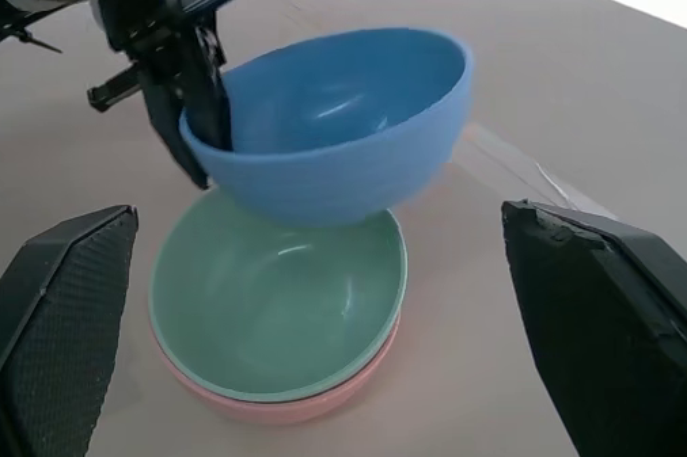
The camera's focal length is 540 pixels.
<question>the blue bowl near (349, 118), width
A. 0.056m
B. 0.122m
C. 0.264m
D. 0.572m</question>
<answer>B.</answer>
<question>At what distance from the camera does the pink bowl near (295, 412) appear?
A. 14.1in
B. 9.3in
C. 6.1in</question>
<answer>B.</answer>
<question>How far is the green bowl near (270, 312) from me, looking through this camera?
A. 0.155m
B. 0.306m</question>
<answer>B.</answer>
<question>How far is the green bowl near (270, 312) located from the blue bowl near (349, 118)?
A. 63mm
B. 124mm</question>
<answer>B.</answer>
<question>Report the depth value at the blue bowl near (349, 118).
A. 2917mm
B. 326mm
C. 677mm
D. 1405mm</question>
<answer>B.</answer>
